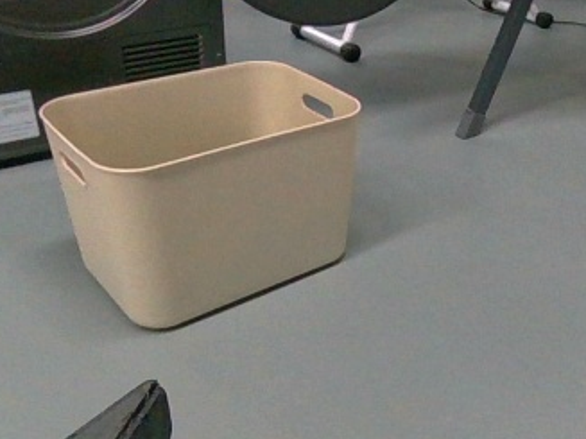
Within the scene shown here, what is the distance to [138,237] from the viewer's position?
87.6cm

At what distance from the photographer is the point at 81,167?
2.902ft

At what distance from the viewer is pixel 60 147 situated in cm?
91.7

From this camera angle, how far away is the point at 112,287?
0.971m

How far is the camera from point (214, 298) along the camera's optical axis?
967 mm

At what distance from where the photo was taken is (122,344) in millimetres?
946

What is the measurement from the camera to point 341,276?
3.564 ft

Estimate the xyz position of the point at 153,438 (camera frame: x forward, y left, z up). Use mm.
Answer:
(96, 18, -29)

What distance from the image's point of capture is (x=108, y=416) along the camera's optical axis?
9.1 cm

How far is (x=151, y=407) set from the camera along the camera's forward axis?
9.6 cm
